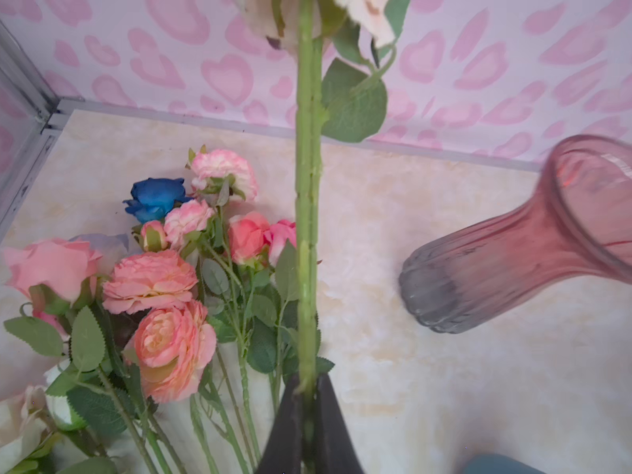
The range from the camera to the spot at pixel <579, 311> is 0.385 meters.
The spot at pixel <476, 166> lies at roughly 0.471 meters from the camera.
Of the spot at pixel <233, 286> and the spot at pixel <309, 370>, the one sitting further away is the spot at pixel <233, 286>.
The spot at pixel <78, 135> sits 0.368 meters from the camera.
